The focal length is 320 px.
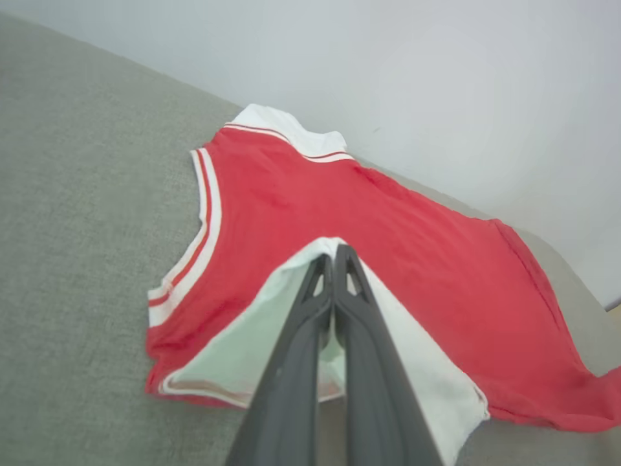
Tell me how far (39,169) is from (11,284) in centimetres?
8.6

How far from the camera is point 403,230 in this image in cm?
33.5

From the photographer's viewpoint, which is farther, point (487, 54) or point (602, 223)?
point (602, 223)

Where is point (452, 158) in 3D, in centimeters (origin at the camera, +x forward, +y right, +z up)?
(67.1, 31.2, 16.3)

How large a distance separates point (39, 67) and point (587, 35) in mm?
811

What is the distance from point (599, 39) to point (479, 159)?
289mm

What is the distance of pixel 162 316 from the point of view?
175mm

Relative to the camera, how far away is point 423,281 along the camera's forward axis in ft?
0.967

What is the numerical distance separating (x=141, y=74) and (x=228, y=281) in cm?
29.2

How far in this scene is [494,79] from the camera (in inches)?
22.49

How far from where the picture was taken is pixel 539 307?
36.1cm

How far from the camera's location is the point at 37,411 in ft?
0.432

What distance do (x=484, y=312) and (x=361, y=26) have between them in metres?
0.474

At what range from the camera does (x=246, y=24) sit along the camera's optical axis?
0.498 metres

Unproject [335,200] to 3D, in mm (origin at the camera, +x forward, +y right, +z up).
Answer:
(316, 26, 33)

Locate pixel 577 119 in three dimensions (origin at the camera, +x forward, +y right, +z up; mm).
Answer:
(627, 573, 246)

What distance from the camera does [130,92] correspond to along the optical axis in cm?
31.9

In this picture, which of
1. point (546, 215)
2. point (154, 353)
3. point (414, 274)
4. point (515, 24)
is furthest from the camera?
point (546, 215)

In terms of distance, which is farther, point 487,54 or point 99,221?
point 487,54

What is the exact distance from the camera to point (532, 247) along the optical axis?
0.546 metres

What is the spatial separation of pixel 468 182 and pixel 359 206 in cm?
50.6

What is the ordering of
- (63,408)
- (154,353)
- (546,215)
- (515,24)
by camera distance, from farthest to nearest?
(546,215)
(515,24)
(154,353)
(63,408)

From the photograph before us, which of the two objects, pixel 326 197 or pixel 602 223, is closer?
pixel 326 197
